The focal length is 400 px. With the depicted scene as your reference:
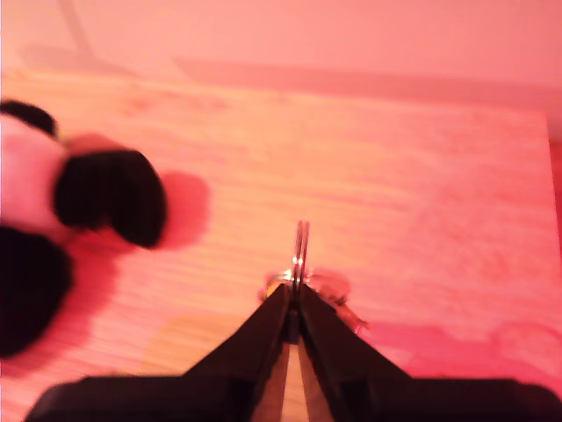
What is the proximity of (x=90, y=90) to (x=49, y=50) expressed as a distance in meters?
0.27

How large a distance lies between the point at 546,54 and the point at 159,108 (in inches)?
14.44

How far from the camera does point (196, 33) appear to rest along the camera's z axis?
18.18 inches

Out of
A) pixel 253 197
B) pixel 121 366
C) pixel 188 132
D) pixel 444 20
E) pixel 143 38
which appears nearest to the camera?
pixel 121 366

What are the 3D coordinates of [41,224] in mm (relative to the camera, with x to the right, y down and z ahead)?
(-146, 8, 241)

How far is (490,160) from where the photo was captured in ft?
0.89

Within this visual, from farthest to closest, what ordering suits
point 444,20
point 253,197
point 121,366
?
point 444,20 → point 253,197 → point 121,366

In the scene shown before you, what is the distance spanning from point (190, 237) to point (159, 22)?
0.32 metres

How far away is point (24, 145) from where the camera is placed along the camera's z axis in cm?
23.4

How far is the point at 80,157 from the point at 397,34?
1.049 ft

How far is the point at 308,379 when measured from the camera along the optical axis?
0.339 ft

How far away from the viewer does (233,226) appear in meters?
0.26

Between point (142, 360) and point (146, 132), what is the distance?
0.591 ft

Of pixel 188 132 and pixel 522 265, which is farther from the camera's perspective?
pixel 188 132

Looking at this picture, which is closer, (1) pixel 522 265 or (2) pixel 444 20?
(1) pixel 522 265

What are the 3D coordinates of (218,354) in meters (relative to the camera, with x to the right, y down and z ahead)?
(-0.015, 0.031, 0.086)

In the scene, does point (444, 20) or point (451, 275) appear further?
point (444, 20)

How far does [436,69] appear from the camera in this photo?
16.79 inches

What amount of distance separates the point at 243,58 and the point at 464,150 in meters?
0.30

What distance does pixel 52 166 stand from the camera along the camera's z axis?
0.24 meters

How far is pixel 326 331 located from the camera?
3.79 inches

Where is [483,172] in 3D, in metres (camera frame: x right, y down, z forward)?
(0.130, -0.025, 0.266)

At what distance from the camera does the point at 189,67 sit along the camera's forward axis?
0.51 meters
